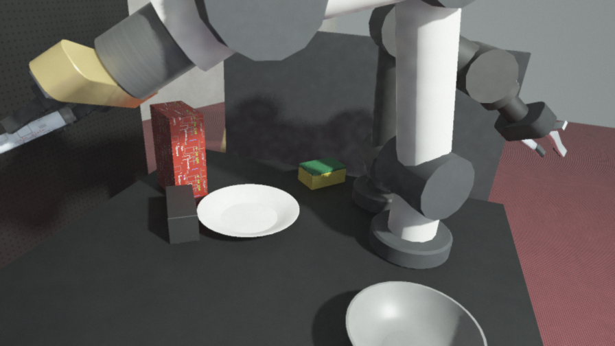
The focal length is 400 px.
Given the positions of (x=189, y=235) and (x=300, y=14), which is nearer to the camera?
(x=300, y=14)

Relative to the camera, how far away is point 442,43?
50.1cm

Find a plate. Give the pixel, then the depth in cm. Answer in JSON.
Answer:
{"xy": [248, 210], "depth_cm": 76.5}

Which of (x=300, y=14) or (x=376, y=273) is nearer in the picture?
(x=300, y=14)

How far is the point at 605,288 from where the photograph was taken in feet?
6.492

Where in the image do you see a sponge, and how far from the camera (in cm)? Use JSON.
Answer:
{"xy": [322, 173], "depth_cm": 85.6}

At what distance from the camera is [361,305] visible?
20.48 inches

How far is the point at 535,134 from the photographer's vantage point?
754 millimetres

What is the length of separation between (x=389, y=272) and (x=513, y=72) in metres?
0.402

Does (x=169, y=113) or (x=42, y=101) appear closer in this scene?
(x=42, y=101)

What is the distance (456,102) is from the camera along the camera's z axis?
100.2 cm

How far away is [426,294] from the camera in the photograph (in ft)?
1.770

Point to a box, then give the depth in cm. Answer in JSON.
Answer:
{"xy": [179, 145], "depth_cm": 73.7}

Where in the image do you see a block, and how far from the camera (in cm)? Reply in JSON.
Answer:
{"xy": [182, 214], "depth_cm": 65.4}

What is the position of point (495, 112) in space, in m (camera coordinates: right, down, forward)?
(0.457, -0.148, 0.984)

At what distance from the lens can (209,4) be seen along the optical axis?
11.45 inches

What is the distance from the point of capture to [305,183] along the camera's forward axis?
34.60 inches

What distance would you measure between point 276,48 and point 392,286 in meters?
0.361

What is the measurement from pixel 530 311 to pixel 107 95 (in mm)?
601

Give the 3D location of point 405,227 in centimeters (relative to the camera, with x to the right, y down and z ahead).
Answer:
(15.7, 8.7, 64.8)

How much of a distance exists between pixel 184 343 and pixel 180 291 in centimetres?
9.3
